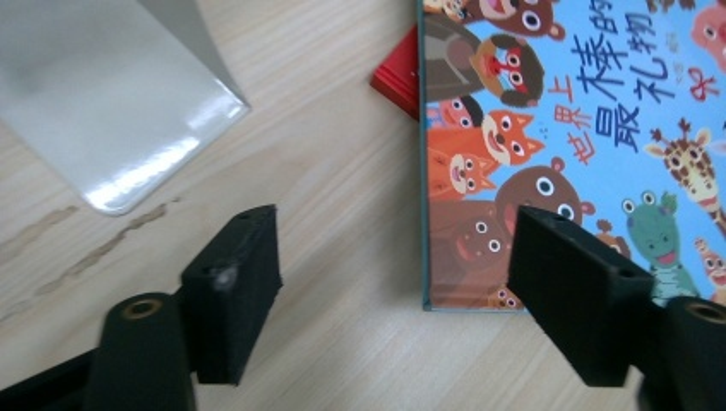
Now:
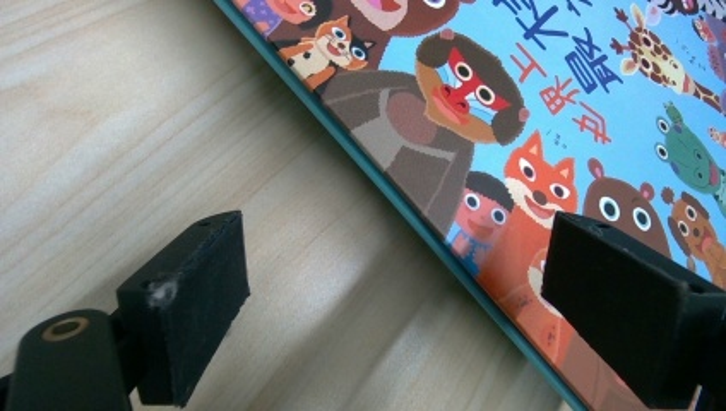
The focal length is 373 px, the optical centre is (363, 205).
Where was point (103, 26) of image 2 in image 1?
[309, 109]
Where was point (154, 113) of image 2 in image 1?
[336, 164]
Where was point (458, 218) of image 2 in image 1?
hidden
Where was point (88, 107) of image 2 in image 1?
[302, 160]
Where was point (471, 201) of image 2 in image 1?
hidden
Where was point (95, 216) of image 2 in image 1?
[306, 225]
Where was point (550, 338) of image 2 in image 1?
hidden
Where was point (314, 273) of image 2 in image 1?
hidden
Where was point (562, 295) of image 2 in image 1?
on the gripper
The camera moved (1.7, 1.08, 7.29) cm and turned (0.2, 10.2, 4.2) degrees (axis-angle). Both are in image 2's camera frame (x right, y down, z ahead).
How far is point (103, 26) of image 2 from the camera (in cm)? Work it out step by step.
Match in image 1: (309, 109)
Lens distortion: small
Corrected for the turn = (309, 109) rotated by (-0.2, -10.2, -4.2) degrees = (231, 113)
Shift in x = 231 - 103 = 128 px
Pixels from centre = 231 - 363 = -132 px
Depth = (focal length × move right - pixels from centre × move ahead) / shift = (373 × 1.7 - (-132) × 7.29) / 128 = (634.1 - (-962.28)) / 128 = 1596.38 / 128 = 12.5 cm
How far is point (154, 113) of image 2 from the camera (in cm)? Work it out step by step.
Match in image 1: (336, 164)
Lens distortion: small
Corrected for the turn = (336, 164) rotated by (-0.2, -10.2, -4.2) degrees = (265, 169)
Shift in x = 265 - 154 = 111 px
Pixels from centre = 265 - 363 = -98 px
Depth = (focal length × move right - pixels from centre × move ahead) / shift = (373 × 1.7 - (-98) × 7.29) / 111 = (634.1 - (-714.42)) / 111 = 1348.52 / 111 = 12.1 cm
